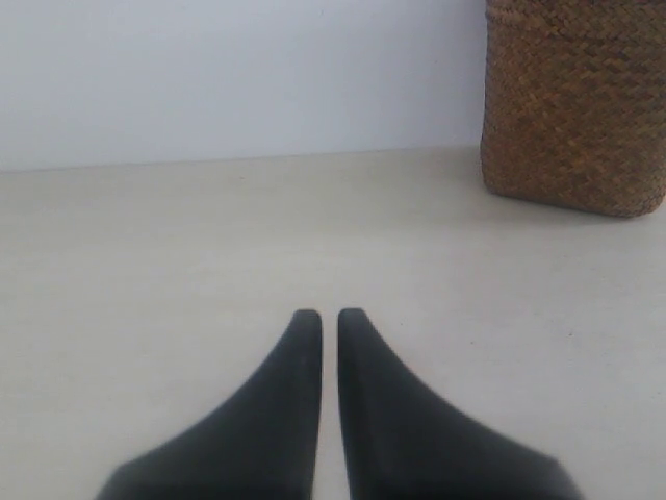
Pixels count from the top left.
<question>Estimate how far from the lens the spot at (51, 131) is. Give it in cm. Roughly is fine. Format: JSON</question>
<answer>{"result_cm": 66}</answer>
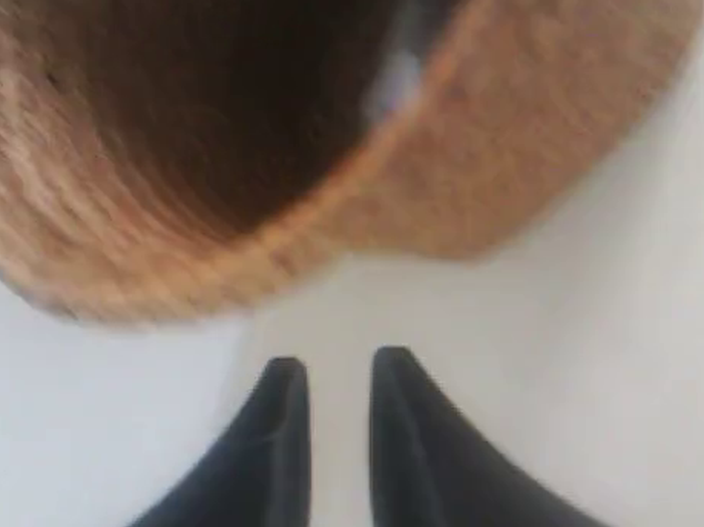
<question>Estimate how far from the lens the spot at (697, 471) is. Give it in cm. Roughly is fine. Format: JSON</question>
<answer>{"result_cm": 33}</answer>
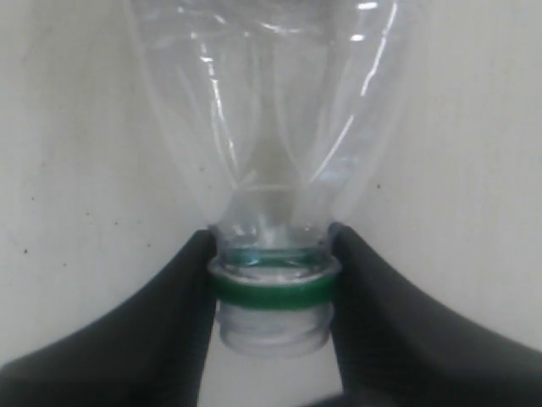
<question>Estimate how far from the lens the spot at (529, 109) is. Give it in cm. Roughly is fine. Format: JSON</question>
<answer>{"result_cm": 12}</answer>
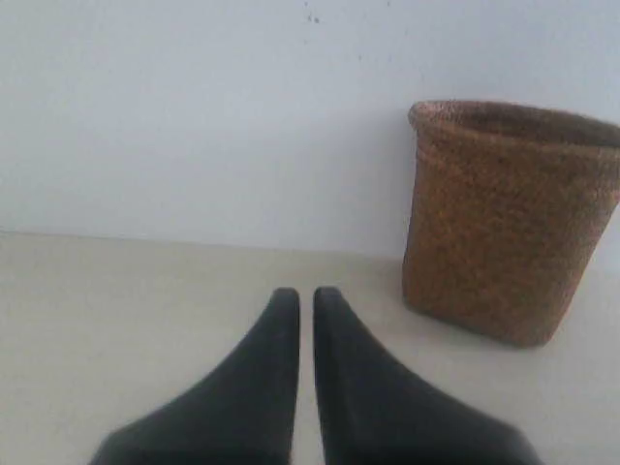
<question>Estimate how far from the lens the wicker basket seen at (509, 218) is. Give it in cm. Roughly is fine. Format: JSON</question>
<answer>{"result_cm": 48}</answer>
